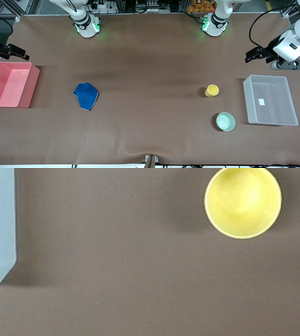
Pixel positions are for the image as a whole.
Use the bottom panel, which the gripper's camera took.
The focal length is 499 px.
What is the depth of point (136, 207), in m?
0.583
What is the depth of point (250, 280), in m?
0.607
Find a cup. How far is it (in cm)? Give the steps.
Pixel: (243, 198)
Edge pixels: (204, 200), (281, 200)
Apparent size = 281 - 204 = 77 px
Real size ≈ 8.4 cm
Depth = focal length · real size / apparent size = 499 · 8.4 / 77 = 54.4 cm
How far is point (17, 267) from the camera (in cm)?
59.8
